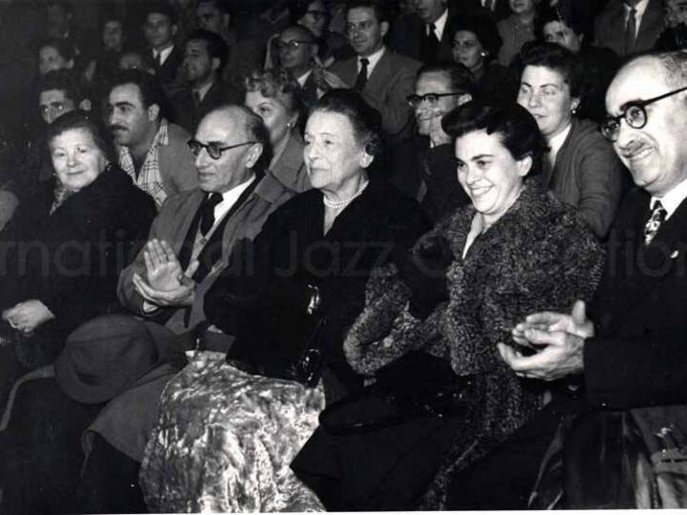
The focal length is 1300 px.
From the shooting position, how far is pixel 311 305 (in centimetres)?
602

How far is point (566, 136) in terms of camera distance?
5.87 meters

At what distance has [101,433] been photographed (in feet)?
20.0

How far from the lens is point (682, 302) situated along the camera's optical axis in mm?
5584

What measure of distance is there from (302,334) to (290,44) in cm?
139

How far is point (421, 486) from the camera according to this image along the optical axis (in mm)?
5810

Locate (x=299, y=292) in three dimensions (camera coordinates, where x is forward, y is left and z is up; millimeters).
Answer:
(6032, 203, -165)

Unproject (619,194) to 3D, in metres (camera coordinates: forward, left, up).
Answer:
(5.81, -1.23, 0.28)

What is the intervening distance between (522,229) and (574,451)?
994 mm

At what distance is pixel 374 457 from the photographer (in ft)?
19.1

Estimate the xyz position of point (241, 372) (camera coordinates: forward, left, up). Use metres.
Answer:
(6.02, 0.47, -0.53)

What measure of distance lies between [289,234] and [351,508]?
1298mm

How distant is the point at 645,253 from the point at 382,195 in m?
1.21

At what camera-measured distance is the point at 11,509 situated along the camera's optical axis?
612 centimetres

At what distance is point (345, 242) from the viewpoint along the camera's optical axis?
6.01 metres

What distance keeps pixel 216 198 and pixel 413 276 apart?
42.3 inches

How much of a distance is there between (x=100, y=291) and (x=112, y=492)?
3.13 feet

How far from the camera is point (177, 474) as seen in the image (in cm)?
598
